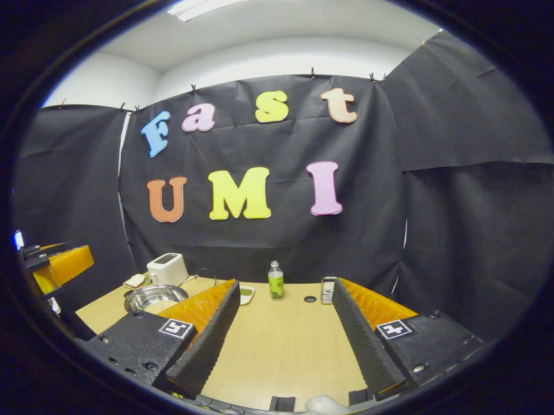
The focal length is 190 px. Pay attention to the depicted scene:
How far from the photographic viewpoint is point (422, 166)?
2.193 feet

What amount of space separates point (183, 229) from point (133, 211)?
1.510ft

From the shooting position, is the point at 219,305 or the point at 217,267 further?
the point at 217,267

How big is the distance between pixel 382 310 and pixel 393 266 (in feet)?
3.436

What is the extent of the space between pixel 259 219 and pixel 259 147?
460mm

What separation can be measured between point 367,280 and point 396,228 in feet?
1.254

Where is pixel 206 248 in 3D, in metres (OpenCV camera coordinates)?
(-0.422, 0.270, 1.024)

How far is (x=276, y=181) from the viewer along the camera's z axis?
3.238 feet

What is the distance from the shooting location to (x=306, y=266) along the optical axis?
3.165 feet

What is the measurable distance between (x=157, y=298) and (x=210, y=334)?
30.26 inches

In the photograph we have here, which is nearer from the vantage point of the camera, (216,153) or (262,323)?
(262,323)

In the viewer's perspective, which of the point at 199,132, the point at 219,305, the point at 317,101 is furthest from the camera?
the point at 199,132

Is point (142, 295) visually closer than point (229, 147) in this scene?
Yes

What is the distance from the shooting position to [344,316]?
0.344 feet

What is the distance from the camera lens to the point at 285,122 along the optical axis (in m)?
0.969

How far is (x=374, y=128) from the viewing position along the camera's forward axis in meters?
0.869

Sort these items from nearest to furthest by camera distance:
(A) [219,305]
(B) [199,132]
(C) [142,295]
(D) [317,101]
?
(A) [219,305]
(C) [142,295]
(D) [317,101]
(B) [199,132]

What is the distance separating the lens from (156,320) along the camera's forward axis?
0.214 feet

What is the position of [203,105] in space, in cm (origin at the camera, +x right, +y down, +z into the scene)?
(-51.0, -79.3, 101.7)

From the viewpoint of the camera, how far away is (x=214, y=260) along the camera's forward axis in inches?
40.24

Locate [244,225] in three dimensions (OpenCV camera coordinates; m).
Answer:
(-0.176, 0.113, 1.006)

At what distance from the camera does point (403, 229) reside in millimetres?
858

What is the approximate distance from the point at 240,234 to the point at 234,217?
11.9 cm
